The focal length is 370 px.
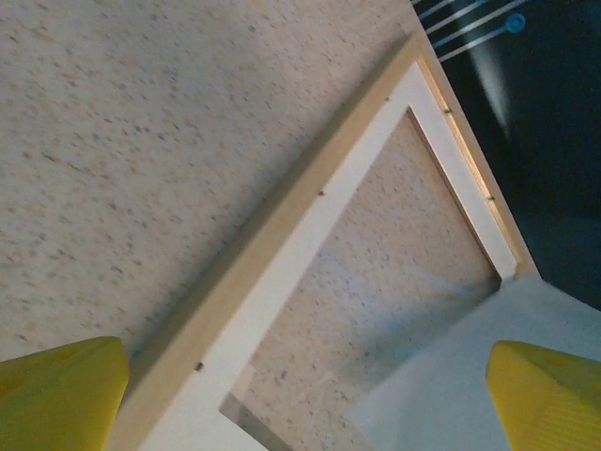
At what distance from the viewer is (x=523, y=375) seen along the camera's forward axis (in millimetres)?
79

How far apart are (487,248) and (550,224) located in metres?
0.169

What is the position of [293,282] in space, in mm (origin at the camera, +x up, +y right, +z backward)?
(-35, -4, -225)

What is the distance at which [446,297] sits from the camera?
15.15 inches

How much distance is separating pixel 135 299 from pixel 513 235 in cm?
48.2

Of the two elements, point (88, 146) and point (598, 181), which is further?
point (598, 181)

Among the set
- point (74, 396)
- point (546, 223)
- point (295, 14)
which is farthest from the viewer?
point (546, 223)

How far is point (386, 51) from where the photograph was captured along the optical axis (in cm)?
36.4

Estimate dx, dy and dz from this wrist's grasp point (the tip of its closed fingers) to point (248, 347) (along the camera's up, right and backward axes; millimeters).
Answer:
(-32, -29, -104)

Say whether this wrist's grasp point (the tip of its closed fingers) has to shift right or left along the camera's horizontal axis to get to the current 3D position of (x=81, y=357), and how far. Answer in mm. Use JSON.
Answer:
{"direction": "left", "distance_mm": 48}

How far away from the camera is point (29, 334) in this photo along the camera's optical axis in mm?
151

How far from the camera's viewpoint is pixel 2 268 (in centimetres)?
14.8

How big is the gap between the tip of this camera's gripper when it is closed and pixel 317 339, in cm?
17.2

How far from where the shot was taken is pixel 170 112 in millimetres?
205

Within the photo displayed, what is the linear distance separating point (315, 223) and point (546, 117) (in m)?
0.367

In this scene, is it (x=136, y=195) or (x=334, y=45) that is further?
(x=334, y=45)

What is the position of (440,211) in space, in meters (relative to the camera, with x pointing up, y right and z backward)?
(0.014, 0.153, -0.398)

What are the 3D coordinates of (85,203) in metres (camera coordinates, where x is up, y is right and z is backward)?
(0.010, -0.101, -0.171)

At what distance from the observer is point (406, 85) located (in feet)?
1.124

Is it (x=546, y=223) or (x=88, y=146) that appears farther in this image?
(x=546, y=223)

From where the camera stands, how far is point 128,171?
18.6cm

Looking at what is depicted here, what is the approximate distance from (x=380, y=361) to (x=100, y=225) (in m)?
0.234

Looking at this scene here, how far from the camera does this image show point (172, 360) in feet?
0.538

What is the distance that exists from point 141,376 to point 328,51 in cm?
27.2

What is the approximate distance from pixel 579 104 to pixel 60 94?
19.46 inches

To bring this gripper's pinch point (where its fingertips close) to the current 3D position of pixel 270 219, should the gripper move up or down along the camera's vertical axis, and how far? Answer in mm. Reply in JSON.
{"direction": "up", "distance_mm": 37}

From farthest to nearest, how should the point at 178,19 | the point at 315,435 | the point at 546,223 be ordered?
1. the point at 546,223
2. the point at 315,435
3. the point at 178,19
